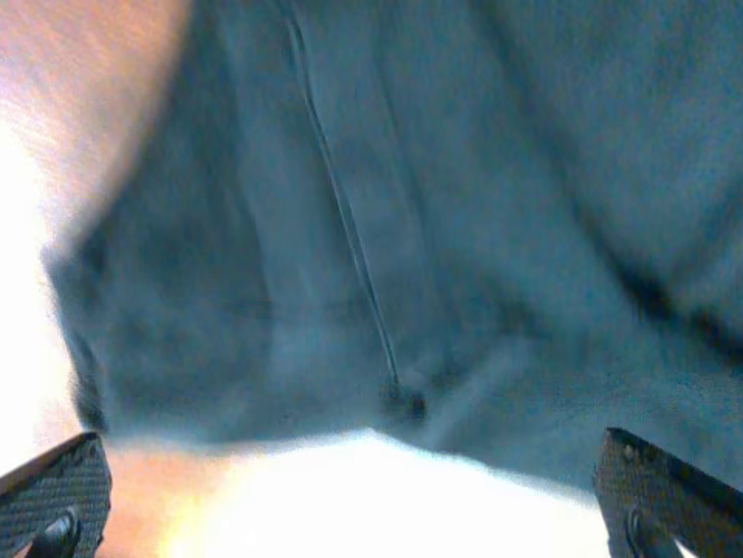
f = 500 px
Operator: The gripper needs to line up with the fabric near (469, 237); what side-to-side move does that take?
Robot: Should be 4.6 cm to the right.
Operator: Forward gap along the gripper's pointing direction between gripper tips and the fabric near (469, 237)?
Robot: Approx. 12.0 cm.
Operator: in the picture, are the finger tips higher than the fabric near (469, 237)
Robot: No.
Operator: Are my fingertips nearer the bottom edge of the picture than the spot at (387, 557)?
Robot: No.
